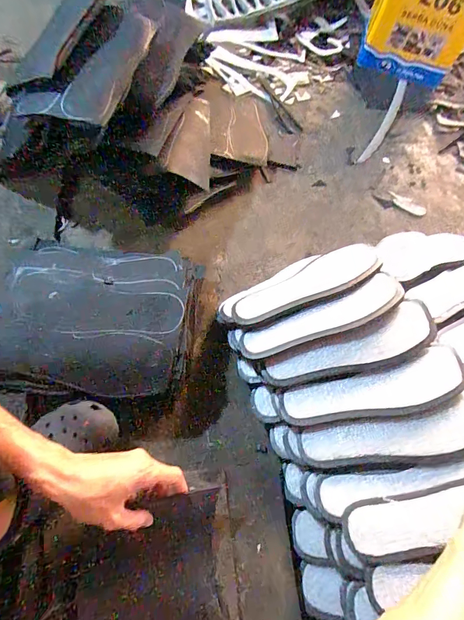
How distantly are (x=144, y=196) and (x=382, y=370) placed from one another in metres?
0.506

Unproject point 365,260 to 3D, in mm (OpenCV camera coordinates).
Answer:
(208, -77, 561)

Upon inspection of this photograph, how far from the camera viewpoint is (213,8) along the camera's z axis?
1.065 metres

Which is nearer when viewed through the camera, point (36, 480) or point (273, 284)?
point (36, 480)

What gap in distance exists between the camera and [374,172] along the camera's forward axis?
2.759 feet

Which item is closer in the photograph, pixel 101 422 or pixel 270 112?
pixel 101 422

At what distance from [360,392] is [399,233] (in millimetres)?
418

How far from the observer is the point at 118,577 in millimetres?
404

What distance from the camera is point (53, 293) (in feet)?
1.776

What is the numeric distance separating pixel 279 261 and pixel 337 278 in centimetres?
18.7

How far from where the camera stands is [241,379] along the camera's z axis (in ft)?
1.887

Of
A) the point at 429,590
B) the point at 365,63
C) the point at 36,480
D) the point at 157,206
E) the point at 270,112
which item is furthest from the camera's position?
the point at 365,63

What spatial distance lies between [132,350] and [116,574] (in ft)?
0.932

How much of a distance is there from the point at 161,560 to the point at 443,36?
1227 millimetres

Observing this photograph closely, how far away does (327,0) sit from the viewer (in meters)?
1.071

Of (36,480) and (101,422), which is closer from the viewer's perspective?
(36,480)

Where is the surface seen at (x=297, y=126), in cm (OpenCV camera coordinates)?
(15.8, -44.1, 87.2)

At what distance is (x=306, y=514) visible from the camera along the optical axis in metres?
0.493

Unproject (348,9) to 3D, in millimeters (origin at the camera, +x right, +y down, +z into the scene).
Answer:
(346, -887, 1067)

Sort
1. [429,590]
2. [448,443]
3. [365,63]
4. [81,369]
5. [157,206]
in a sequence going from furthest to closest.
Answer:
[365,63], [157,206], [81,369], [448,443], [429,590]

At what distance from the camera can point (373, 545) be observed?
41.8 cm

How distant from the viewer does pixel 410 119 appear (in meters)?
0.936

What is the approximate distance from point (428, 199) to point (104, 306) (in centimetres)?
74.0
